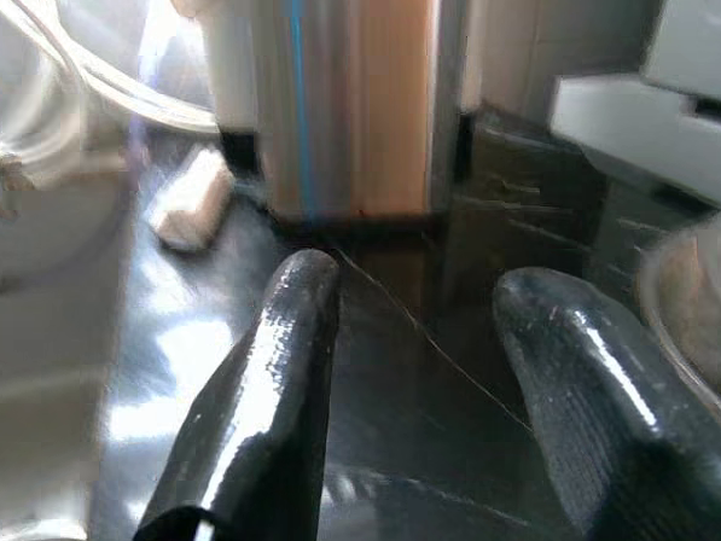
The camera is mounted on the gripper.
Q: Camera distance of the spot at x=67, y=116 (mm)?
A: About 302 millimeters.
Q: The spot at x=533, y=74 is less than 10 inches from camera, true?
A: Nope
